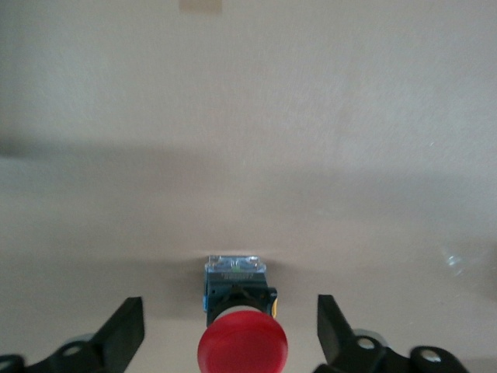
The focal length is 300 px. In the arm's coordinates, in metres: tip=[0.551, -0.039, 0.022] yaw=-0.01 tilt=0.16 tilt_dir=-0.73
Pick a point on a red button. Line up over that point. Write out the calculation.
Red button: at (241, 345)
Spot straight below the gripper: (232, 303)
Gap right in the picture ≈ 0.002 m
Gap up in the picture ≈ 0.007 m (as if seen from straight overhead; perspective puts the point's pixel below the landing spot)
Picture right, in the arm's axes = (cos(yaw), sin(yaw)) = (cos(-0.01), sin(-0.01)) = (1.000, -0.010)
Picture up, in the arm's axes = (-sin(yaw), cos(yaw)) = (0.010, 1.000)
Move = gap right × picture right + gap up × picture up = 0.002 × (1.000, -0.010) + 0.007 × (0.010, 1.000) = (0.002, 0.007) m
Goal = tip + move = (0.551, -0.039) + (0.002, 0.007) = (0.553, -0.032) m
Length of the move = √(0.002² + 0.007²) = 0.007 m
Lined up before the move (within 0.02 m)? 0.007 < 0.02, so yes
